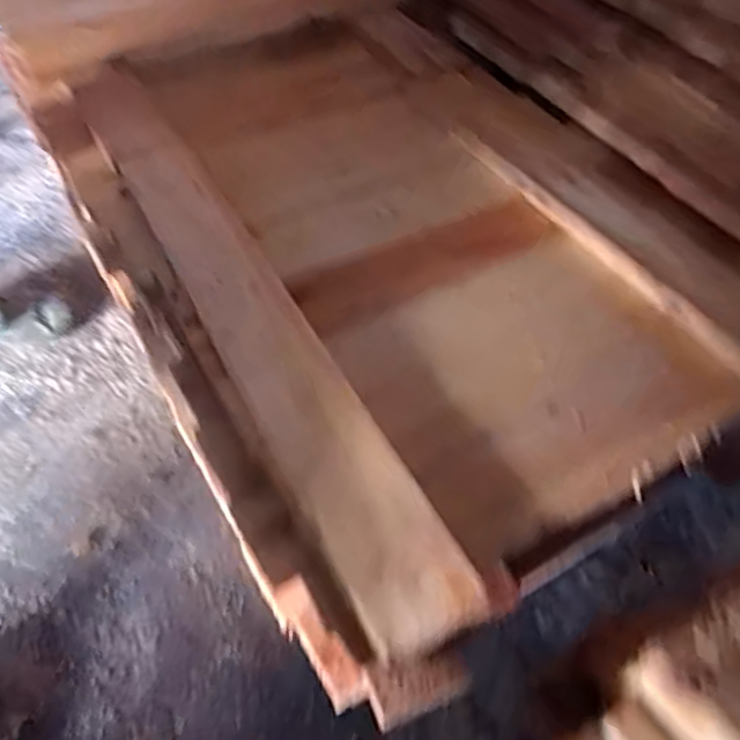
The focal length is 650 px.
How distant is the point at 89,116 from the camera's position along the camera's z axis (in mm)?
674

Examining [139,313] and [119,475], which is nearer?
[139,313]

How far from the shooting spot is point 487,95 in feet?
2.44

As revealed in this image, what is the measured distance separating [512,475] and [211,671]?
15.58 inches

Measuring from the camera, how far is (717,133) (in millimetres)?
601

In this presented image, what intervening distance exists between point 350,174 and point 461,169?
0.374 feet

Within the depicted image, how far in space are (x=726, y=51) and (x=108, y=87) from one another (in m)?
0.60

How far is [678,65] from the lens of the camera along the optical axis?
614mm

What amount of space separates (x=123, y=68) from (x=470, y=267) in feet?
1.47

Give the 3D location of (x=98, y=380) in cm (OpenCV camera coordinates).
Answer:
(-35.8, 1.4, 86.1)

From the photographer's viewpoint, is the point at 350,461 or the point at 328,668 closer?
the point at 350,461

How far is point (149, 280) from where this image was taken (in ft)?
1.91

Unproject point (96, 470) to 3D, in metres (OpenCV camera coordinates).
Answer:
(-0.328, 0.120, 0.782)

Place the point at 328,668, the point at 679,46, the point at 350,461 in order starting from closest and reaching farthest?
the point at 350,461
the point at 328,668
the point at 679,46

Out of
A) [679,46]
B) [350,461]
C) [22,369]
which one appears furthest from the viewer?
[22,369]

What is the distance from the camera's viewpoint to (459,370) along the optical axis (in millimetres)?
510

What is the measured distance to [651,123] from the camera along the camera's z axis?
0.65 meters

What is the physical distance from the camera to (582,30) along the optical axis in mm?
684

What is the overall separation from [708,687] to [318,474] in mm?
243

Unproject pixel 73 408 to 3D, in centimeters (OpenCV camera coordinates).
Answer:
(-37.9, 5.0, 83.4)

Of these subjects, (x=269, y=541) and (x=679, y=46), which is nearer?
(x=269, y=541)

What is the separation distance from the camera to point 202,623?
2.228ft

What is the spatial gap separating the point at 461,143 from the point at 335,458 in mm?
409
